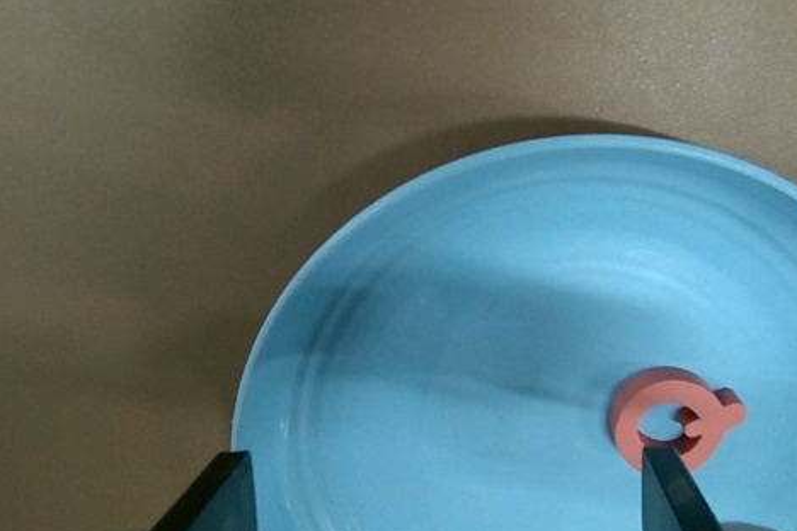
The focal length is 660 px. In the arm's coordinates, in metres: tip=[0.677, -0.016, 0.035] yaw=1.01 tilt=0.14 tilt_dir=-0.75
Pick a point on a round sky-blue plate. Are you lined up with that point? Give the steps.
Round sky-blue plate: pixel (455, 317)
Going straight down, the gripper lands at: (458, 389)
Error right in the image ~ 0.000 m
Error up in the image ~ 0.023 m
Image right, in the arm's axes = (cos(yaw), sin(yaw)) = (cos(1.01), sin(1.01)) = (0.532, 0.847)
Image up, in the arm's axes = (-sin(yaw), cos(yaw)) = (-0.847, 0.532)
Move = error right * image right + error up * image up = 0.000 * (0.532, 0.847) + 0.023 * (-0.847, 0.532) = (-0.019, 0.012) m
New position = tip + move = (0.677, -0.016) + (-0.019, 0.012) = (0.658, -0.004) m
Length of the move = sqrt((-0.019)**2 + 0.012**2) = 0.022 m
Lined up (within 0.02 m)? 0.022 >= 0.02, so no
